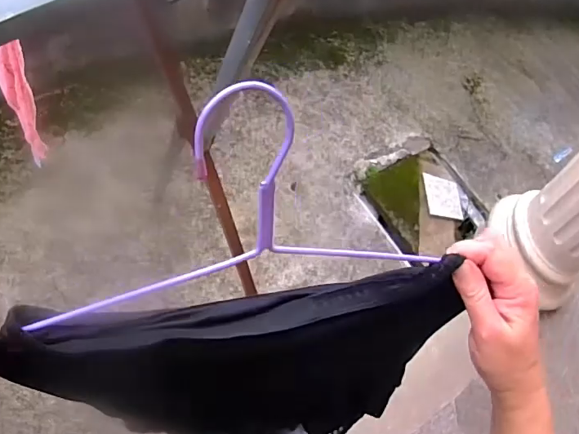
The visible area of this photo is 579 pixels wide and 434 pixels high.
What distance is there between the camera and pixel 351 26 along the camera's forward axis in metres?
2.458

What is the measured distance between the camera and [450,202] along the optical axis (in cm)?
210.7

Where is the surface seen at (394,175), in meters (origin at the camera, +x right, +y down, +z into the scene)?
(0.446, -0.179, 2.094)

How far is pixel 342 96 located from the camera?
2254 millimetres

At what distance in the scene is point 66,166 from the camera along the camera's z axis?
5.498 ft

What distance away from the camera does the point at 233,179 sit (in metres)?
1.859

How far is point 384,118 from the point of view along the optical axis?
2271mm

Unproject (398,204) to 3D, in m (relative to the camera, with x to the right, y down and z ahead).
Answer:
(0.445, -0.058, 2.012)

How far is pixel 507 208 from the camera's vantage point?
6.100 feet

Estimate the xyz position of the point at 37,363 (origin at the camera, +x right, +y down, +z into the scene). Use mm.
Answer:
(-184, 109, 329)

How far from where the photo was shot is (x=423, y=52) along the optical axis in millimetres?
2550

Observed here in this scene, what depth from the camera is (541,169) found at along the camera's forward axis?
2564 millimetres
